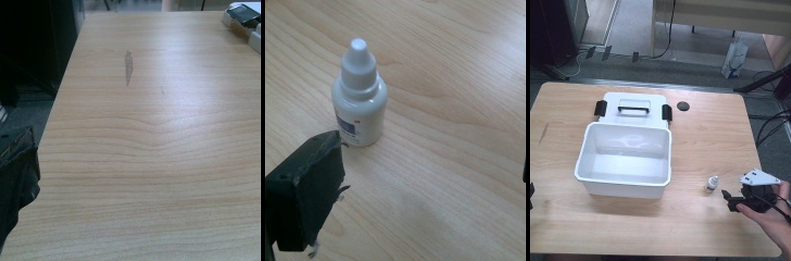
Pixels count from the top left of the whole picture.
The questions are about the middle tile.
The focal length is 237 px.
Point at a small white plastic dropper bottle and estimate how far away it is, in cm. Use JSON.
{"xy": [359, 95], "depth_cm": 11.8}
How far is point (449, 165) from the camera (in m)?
0.173
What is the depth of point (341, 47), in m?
0.201
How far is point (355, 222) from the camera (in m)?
0.146
